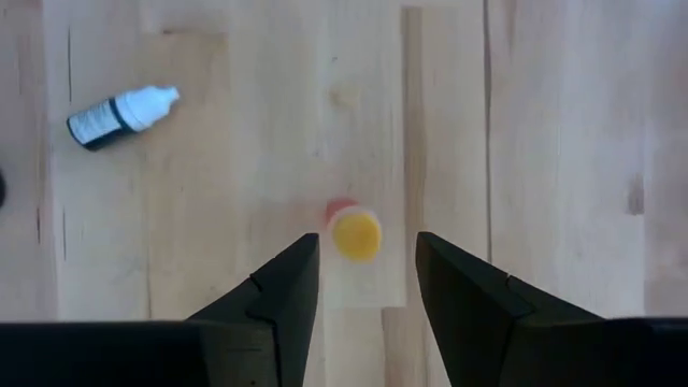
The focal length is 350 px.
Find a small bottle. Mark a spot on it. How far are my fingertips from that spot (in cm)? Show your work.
Where the fingertips would meet: pixel (376, 251), depth ≈ 10.9 cm
Small bottle: pixel (125, 114), depth ≈ 15.8 cm
Forward = object depth - fingertip depth = 15.8 - 10.9 = 4.9 cm
Right of the fingertips ≈ -10.9 cm
Down from the fingertips ≈ -5.3 cm
Distance = √(forward² + right² + down²) = √(4.9² + (-10.9)² + (-5.3)²) = 13.1 cm
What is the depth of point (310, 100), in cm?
17.9
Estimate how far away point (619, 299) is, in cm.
18.9
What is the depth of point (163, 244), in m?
0.18
